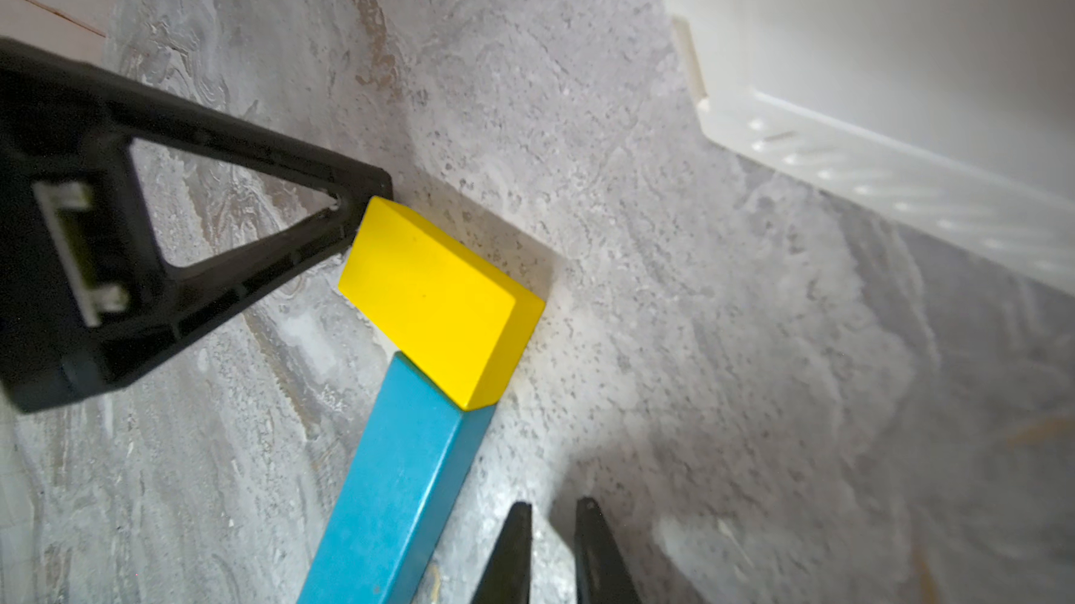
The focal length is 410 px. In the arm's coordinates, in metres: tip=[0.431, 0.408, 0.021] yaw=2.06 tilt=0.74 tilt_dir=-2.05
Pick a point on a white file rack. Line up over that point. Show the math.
White file rack: at (943, 187)
Where the gripper would land: (570, 517)
Offset right in the image: about 0.074 m
Offset up in the image: about 0.064 m
Image right, in the arm's axes = (cos(yaw), sin(yaw)) = (cos(2.06), sin(2.06)) = (-0.470, 0.883)
Image up, in the arm's axes = (-sin(yaw), cos(yaw)) = (-0.883, -0.470)
Move = offset right * image right + offset up * image up = 0.074 * (-0.470, 0.883) + 0.064 * (-0.883, -0.470) = (-0.091, 0.035) m
Goal = tip + move = (0.431, 0.408) + (-0.091, 0.035) = (0.340, 0.443) m
Length of the move = sqrt((-0.091)^2 + 0.035^2) = 0.097 m
Already lined up (within 0.02 m)? 0.097 >= 0.02, so no
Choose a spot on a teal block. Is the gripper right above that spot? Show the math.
Teal block: at (389, 502)
Where the gripper would land: (570, 517)
Offset right in the image: about -0.045 m
Offset up in the image: about 0.000 m
Image right, in the arm's axes = (cos(yaw), sin(yaw)) = (cos(2.06), sin(2.06)) = (-0.470, 0.883)
Image up, in the arm's axes = (-sin(yaw), cos(yaw)) = (-0.883, -0.470)
Move = offset right * image right + offset up * image up = -0.045 * (-0.470, 0.883) + 0.000 * (-0.883, -0.470) = (0.021, -0.040) m
Goal = tip + move = (0.431, 0.408) + (0.021, -0.040) = (0.452, 0.368) m
Length of the move = sqrt(0.021^2 + (-0.040)^2) = 0.045 m
Lined up (within 0.02 m)? 0.045 >= 0.02, so no
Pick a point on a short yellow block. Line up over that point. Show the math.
Short yellow block: at (434, 299)
Where the gripper would land: (570, 517)
Offset right in the image: about -0.030 m
Offset up in the image: about 0.050 m
Image right, in the arm's axes = (cos(yaw), sin(yaw)) = (cos(2.06), sin(2.06)) = (-0.470, 0.883)
Image up, in the arm's axes = (-sin(yaw), cos(yaw)) = (-0.883, -0.470)
Move = offset right * image right + offset up * image up = -0.030 * (-0.470, 0.883) + 0.050 * (-0.883, -0.470) = (-0.030, -0.050) m
Goal = tip + move = (0.431, 0.408) + (-0.030, -0.050) = (0.401, 0.358) m
Length of the move = sqrt((-0.030)^2 + (-0.050)^2) = 0.058 m
Already lined up (within 0.02 m)? 0.058 >= 0.02, so no
